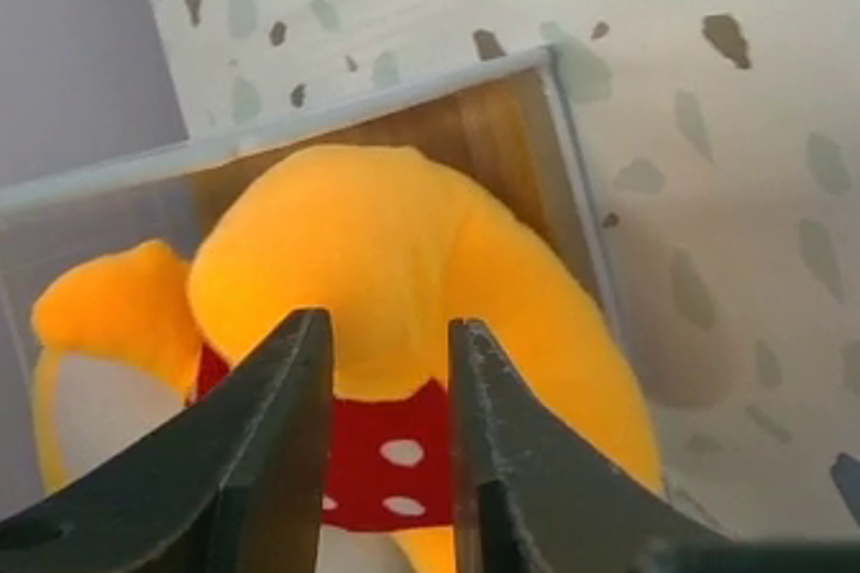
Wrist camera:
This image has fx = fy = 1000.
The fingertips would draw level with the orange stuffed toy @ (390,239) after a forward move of 0.03 metres.
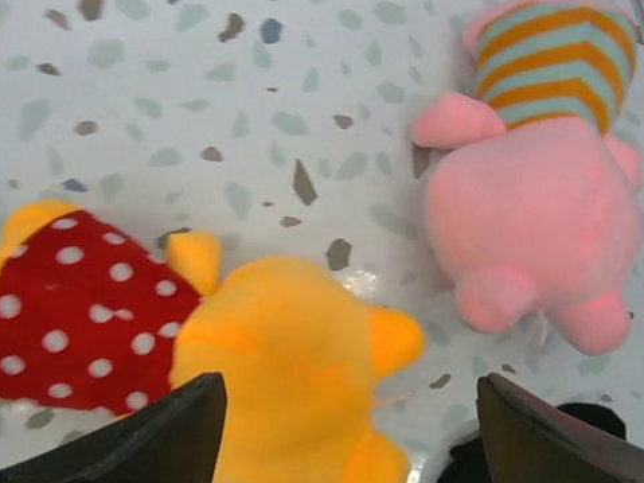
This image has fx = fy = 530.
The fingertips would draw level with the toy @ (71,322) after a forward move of 0.05 metres.
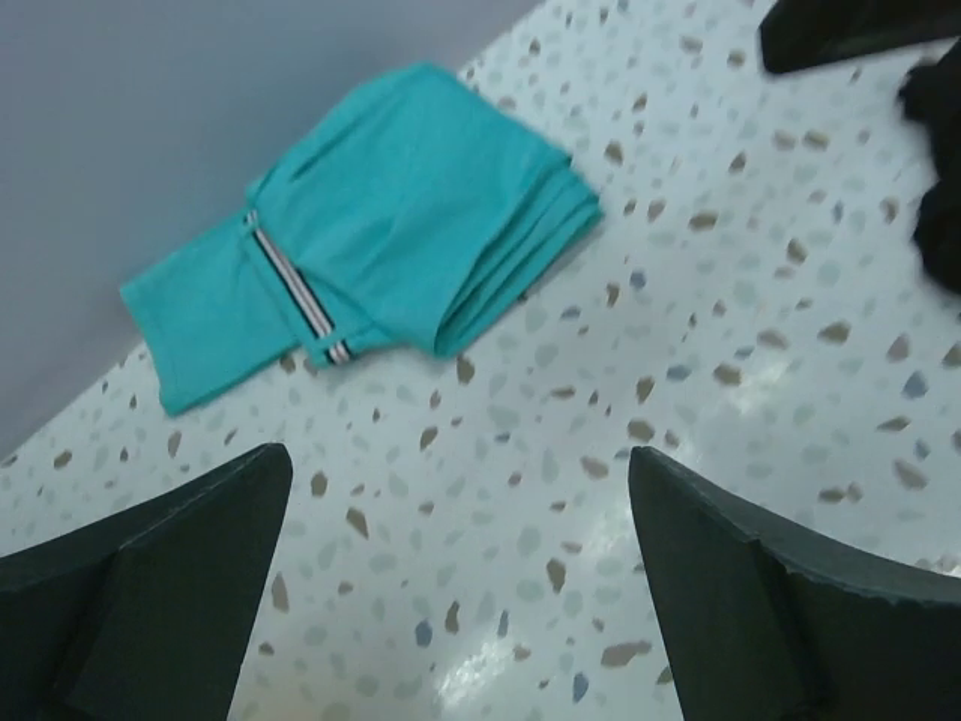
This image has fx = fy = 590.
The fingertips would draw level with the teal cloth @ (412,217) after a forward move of 0.31 metres.
